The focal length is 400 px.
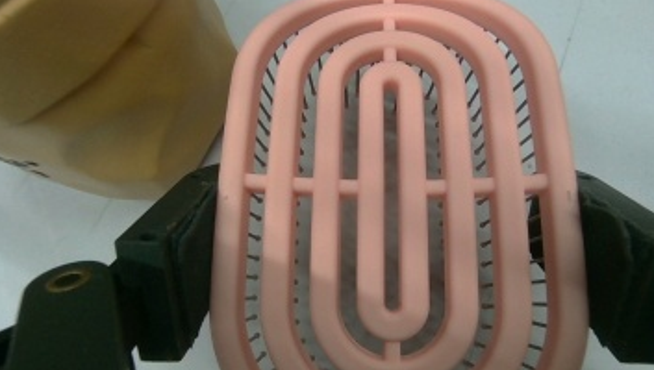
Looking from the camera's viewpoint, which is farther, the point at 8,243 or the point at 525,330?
the point at 8,243

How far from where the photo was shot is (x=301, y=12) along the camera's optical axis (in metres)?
0.093

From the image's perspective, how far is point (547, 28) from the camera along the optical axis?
137mm

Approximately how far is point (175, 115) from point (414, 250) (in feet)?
0.220

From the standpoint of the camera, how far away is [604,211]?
6.9cm

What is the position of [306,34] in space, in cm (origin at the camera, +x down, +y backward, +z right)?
(-3.4, -8.9, -0.4)

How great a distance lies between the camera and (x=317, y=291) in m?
0.076

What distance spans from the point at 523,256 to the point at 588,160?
0.069m

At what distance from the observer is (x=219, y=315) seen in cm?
7.9

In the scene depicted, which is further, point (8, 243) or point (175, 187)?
point (8, 243)

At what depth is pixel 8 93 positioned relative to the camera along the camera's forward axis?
7.0 cm

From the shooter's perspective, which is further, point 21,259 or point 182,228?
point 21,259

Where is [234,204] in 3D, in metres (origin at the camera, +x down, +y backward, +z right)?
(0.004, -0.084, -0.019)

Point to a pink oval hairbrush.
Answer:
(389, 185)

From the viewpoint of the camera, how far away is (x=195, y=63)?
0.331 ft

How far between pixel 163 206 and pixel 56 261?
7.4cm

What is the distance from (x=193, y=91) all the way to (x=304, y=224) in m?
0.044

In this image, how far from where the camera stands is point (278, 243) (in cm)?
7.9
